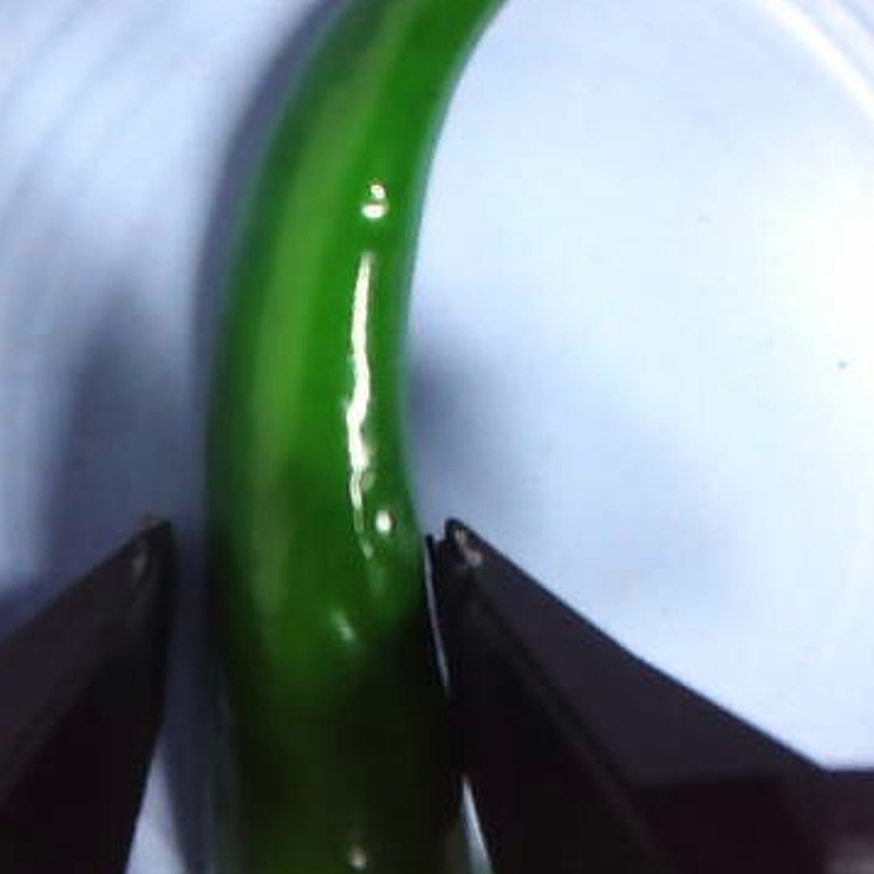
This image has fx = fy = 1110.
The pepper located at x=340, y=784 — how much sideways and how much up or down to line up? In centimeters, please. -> 0.4 cm to the right; 1.1 cm down
